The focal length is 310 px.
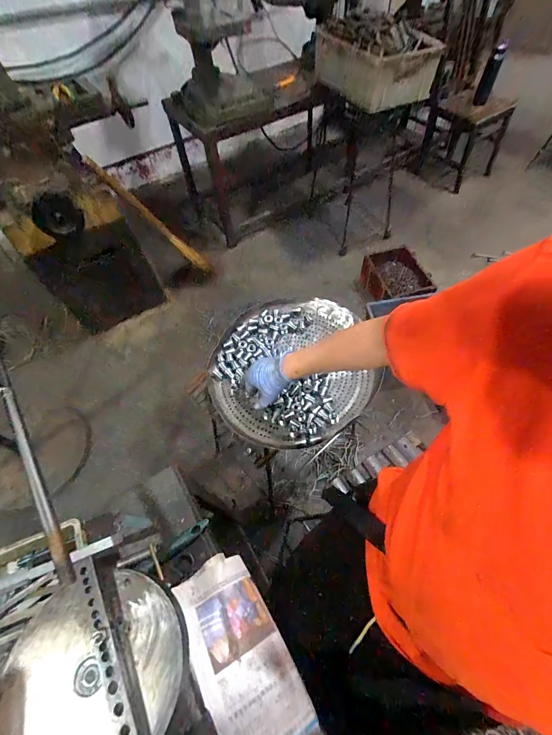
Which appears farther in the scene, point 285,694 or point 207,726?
point 285,694

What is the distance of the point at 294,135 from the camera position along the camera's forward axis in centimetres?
218.5

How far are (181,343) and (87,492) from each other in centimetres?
79.2

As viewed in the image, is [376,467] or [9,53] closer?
[376,467]

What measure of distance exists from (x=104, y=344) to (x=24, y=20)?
1.73m

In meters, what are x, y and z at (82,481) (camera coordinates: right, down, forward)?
(-0.782, 0.475, 1.255)

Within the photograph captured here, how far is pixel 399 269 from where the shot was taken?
1.58 metres

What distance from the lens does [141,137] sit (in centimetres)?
226.2

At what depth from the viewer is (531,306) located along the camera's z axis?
187mm

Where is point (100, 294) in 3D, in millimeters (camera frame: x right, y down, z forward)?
(-852, -344, 1574)

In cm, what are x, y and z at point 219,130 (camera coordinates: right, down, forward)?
(-28.0, -119.4, 167.8)

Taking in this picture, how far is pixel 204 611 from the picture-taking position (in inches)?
16.68

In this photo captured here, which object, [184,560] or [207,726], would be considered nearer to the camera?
[207,726]

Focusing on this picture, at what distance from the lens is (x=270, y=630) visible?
1.386 ft

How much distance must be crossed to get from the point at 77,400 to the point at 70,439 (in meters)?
0.21

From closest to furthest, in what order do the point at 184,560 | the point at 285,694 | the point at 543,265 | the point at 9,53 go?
the point at 543,265, the point at 285,694, the point at 184,560, the point at 9,53

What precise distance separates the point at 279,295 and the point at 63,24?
173.8 cm

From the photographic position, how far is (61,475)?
4.034ft

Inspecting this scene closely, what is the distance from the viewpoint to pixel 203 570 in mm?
467

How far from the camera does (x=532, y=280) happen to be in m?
0.19

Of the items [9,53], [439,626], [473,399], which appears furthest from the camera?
[9,53]

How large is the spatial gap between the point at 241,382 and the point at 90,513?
988 millimetres

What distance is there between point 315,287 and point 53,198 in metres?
1.33
